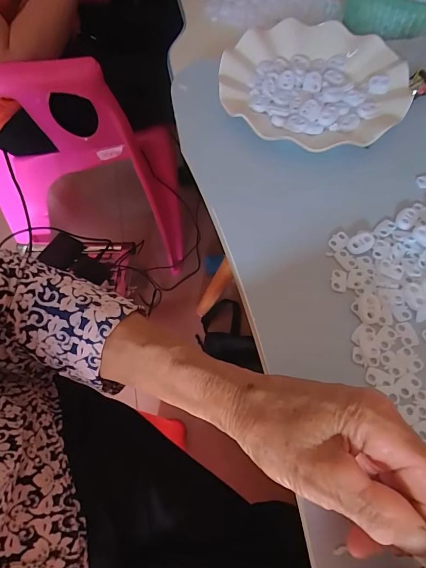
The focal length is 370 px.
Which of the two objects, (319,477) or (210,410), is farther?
(210,410)

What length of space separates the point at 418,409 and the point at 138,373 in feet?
0.61

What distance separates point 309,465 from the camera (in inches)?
6.66

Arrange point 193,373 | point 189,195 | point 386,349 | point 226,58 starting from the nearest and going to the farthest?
point 193,373 < point 386,349 < point 226,58 < point 189,195

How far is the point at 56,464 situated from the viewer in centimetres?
30.4

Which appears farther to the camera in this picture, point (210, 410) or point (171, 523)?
point (171, 523)

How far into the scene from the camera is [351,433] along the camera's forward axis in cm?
17.7

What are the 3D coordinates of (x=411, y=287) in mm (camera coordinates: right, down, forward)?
(148, 2, 273)

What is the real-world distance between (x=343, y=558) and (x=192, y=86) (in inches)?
16.03

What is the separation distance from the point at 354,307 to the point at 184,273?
0.89 meters

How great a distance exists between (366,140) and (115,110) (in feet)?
1.75

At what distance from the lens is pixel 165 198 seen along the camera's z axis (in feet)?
3.07

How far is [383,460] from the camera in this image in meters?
0.17

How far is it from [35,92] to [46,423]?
56.9 cm

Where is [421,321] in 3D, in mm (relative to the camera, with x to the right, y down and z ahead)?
(151, 27, 266)

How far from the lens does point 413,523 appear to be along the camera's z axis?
0.16 meters

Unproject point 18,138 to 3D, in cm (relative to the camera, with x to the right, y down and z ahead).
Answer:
(-41.0, -30.6, 77.2)

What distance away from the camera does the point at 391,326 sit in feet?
0.87

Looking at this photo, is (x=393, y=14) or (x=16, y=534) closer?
(x=16, y=534)

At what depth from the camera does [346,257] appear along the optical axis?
0.29 m

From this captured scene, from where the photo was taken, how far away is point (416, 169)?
1.089 feet

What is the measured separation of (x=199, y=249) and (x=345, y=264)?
830 mm

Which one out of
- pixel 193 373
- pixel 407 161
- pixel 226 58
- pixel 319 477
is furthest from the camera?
pixel 226 58
